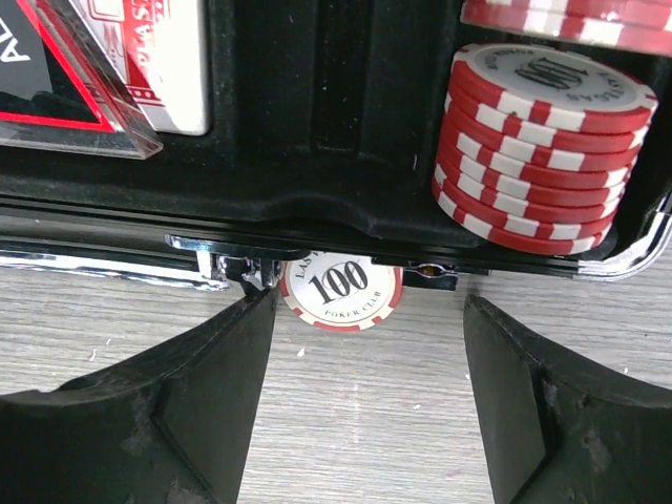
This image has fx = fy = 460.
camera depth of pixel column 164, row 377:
0.081 meters
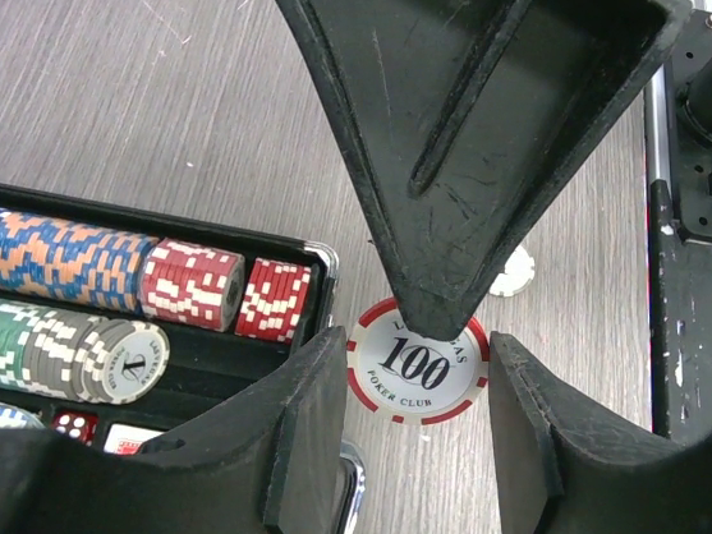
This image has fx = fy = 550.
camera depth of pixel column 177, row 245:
0.280 meters
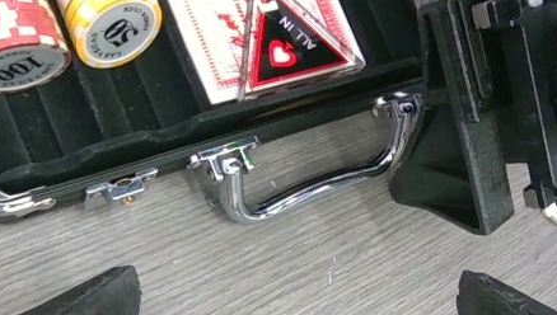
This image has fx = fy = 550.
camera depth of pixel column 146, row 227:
0.247 meters
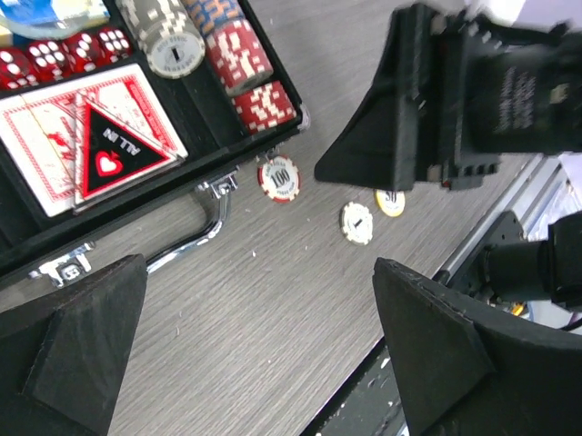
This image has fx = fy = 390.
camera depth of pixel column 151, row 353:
0.236 meters
